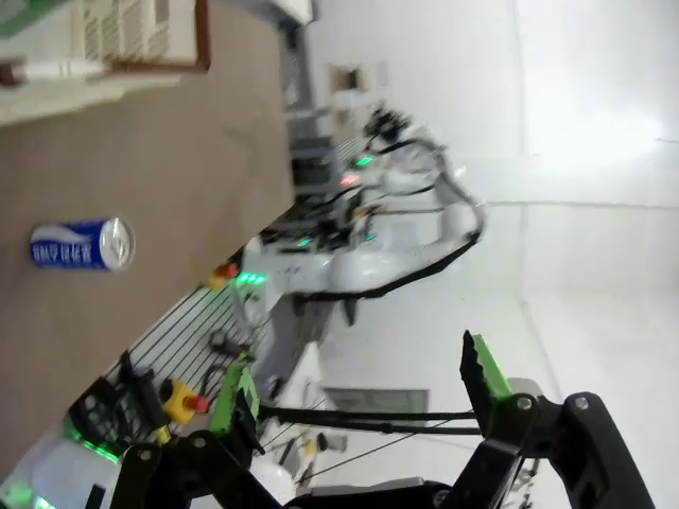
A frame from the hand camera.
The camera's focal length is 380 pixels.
Can you tell me whether the surface at (591, 31) or the surface at (625, 285) is closer to the camera? Tell me briefly. Answer: The surface at (591, 31) is closer to the camera.
Can you tell me whether the surface at (388, 282) or the surface at (289, 319) is closer to the camera? Tell me briefly. Answer: The surface at (388, 282) is closer to the camera.
Distance from the surface at (591, 31) to the surface at (455, 90), in m? Tell me briefly. Answer: approx 1.89 metres
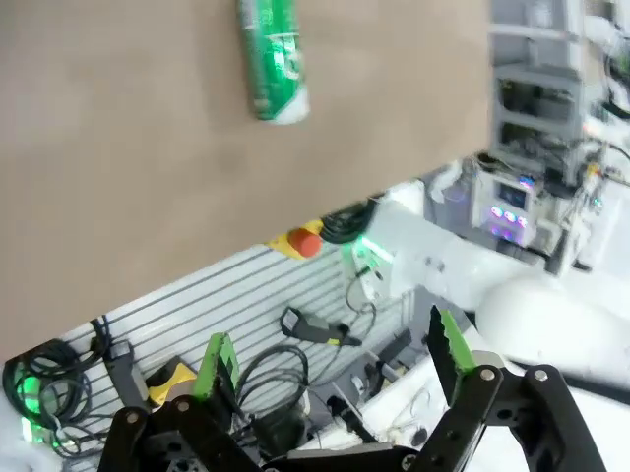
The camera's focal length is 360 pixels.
Can you tell me whether the surface at (73, 201) or the surface at (328, 195) is closer to the camera? Tell me briefly. Answer: The surface at (73, 201) is closer to the camera.
Can you tell me whether the surface at (232, 32) or the surface at (125, 78) is closer to the camera? Tell me briefly. Answer: The surface at (125, 78) is closer to the camera.
Distance from the surface at (328, 195) to the surface at (232, 32), in m? Tell me briefly. Answer: approx 0.23 metres
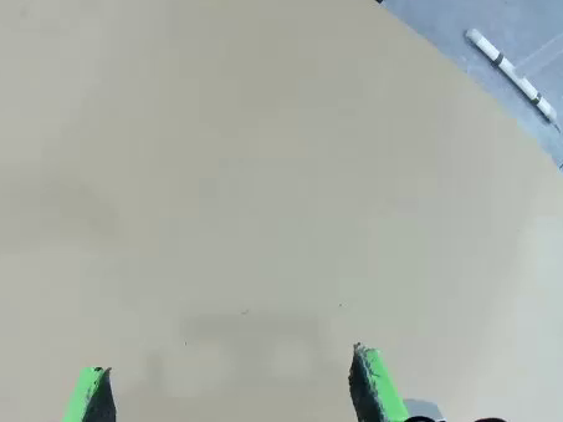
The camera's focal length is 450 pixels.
Can you tell me whether the surface at (88, 326) or the surface at (549, 138) is closer to the camera? Tell me briefly. Answer: The surface at (88, 326) is closer to the camera.
Can you tell me whether the surface at (522, 227) or the surface at (220, 326) is closer to the camera? Tell me briefly. Answer: The surface at (220, 326) is closer to the camera.
Distance from the surface at (88, 326) to the surface at (343, 105), in m? Tell me briefly. Answer: approx 0.23 metres
